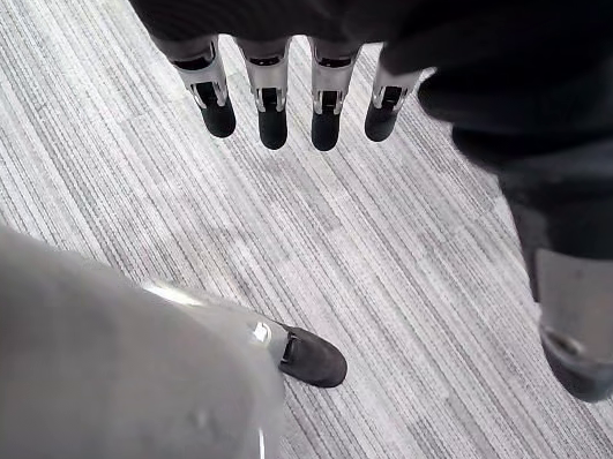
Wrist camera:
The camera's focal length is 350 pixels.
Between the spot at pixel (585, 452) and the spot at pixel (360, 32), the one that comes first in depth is the spot at pixel (360, 32).
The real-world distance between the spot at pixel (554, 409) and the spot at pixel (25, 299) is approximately 672 mm.
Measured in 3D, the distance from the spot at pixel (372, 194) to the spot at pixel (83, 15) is 582 mm.
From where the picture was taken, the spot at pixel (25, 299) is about 172 mm away.
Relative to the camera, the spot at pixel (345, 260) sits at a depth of 551 mm.
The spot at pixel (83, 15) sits 604 mm from the camera.
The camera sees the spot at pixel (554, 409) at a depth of 531 mm.
